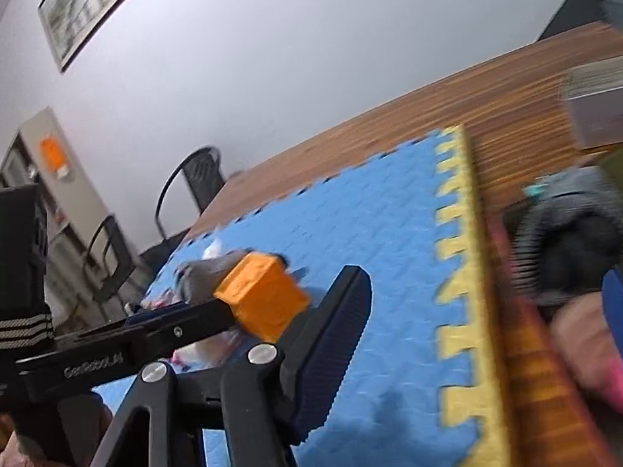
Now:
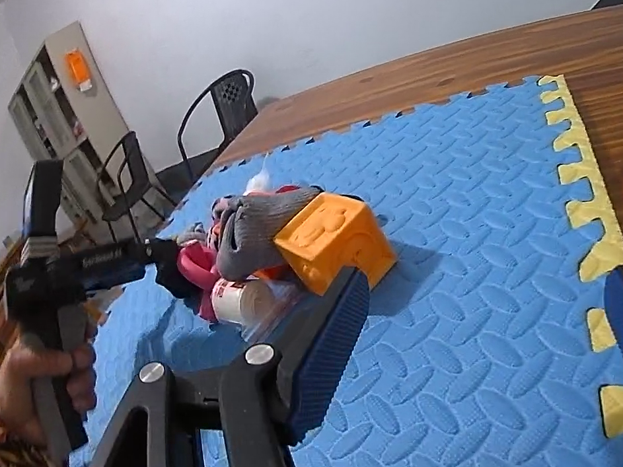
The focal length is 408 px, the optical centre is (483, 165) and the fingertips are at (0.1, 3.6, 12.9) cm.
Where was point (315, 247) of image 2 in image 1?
[240, 295]
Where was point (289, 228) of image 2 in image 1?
[225, 282]
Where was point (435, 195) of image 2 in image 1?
[343, 247]
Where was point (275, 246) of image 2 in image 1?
[216, 298]
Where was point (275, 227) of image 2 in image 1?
[214, 283]
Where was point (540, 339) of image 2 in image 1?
[402, 353]
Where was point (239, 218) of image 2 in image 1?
[186, 278]
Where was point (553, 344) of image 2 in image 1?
[411, 355]
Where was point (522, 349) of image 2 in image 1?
[389, 362]
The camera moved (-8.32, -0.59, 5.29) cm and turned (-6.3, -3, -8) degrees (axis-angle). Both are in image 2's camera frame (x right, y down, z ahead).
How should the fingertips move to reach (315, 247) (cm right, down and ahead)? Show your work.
Match in image 1: (240, 295)
Lens distortion: too large to triangulate
Estimated depth: about 22.9 cm
Right of the camera: about -10.2 cm
Down from the camera: about 5.0 cm
From the fingertips = (right, down, depth) - fingertips = (-10.2, 5.0, 22.9) - (0.1, 3.6, 12.9) = (-10.3, 1.4, 10.0) cm
If I closed now, would that point be between the fingertips? no
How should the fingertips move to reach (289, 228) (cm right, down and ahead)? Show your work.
Match in image 1: (225, 282)
Lens distortion: too large to triangulate
Estimated depth: about 25.3 cm
Right of the camera: about -13.2 cm
Down from the camera: about 4.3 cm
From the fingertips = (right, down, depth) - fingertips = (-13.2, 4.3, 25.3) - (0.1, 3.6, 12.9) = (-13.3, 0.7, 12.4) cm
If I closed now, would that point be between the fingertips? no
